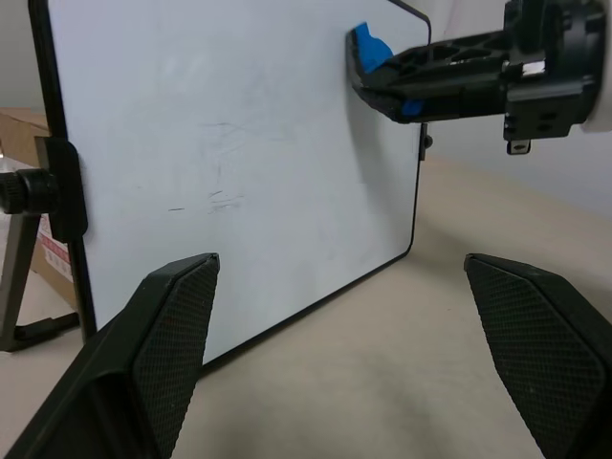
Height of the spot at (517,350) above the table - 9.9 centimeters
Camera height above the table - 14.8 centimeters
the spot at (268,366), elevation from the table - 0.0 centimeters
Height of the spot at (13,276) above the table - 6.2 centimeters
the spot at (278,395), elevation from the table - 0.0 centimeters
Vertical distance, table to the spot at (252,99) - 13.2 centimeters
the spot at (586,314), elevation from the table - 11.4 centimeters
